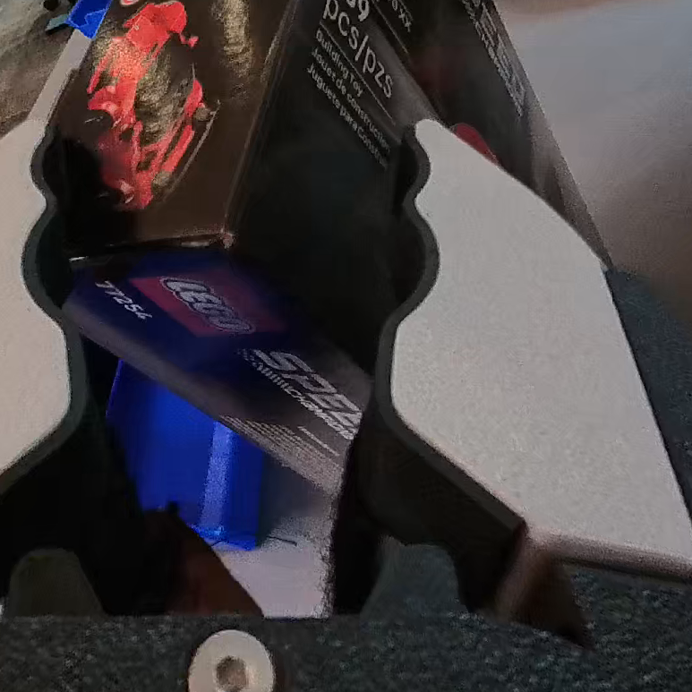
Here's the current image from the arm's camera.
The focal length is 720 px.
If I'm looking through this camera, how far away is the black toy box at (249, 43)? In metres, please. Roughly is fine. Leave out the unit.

0.11

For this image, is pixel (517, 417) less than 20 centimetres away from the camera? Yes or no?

Yes

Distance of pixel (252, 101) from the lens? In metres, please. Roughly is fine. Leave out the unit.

0.10

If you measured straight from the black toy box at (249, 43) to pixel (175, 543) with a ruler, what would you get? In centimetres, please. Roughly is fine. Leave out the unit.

29

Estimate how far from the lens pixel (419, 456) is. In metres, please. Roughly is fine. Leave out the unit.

0.08

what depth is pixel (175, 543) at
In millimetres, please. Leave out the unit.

356

